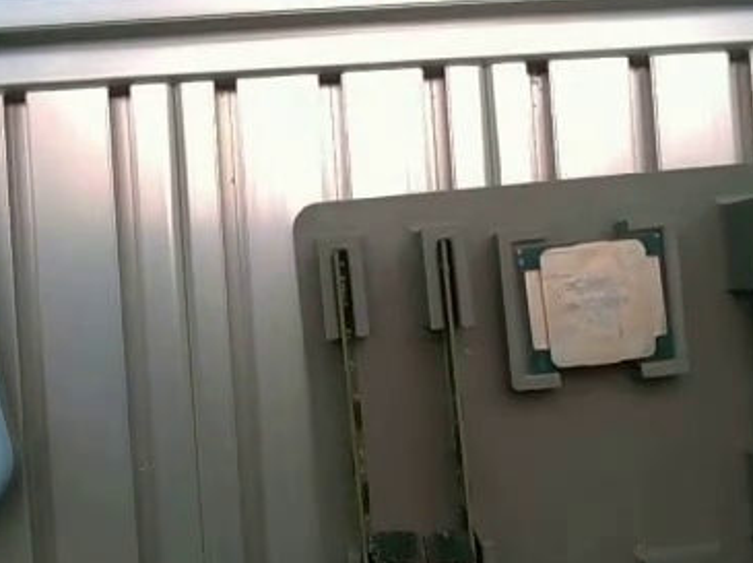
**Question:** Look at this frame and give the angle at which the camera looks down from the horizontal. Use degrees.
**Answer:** 87

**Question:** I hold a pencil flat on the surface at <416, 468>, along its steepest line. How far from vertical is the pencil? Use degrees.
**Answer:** 90

